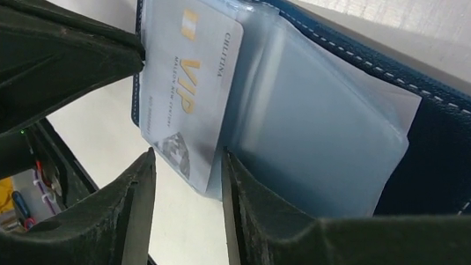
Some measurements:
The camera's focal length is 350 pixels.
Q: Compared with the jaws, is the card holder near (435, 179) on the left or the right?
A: right
